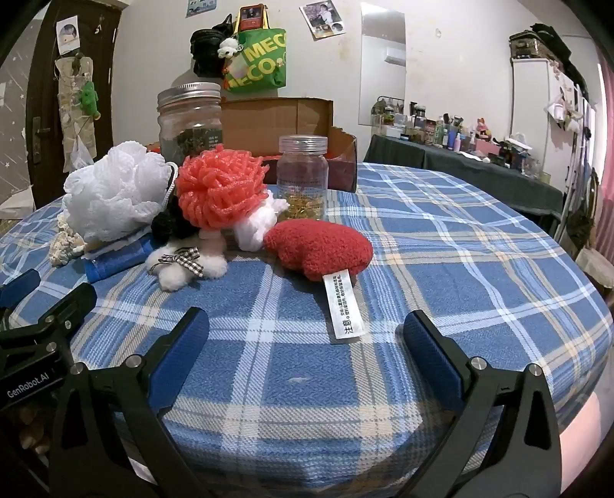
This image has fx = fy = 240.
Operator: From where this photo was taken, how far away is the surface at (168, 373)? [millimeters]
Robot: 63 mm.
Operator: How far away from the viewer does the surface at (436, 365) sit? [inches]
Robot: 2.7 in.
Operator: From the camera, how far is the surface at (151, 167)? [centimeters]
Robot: 13.0 cm.
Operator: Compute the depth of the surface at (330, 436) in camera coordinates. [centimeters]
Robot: 6.0 cm.
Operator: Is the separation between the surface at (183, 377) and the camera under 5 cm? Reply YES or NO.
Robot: NO.
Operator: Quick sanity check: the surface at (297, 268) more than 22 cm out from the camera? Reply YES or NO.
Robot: NO.
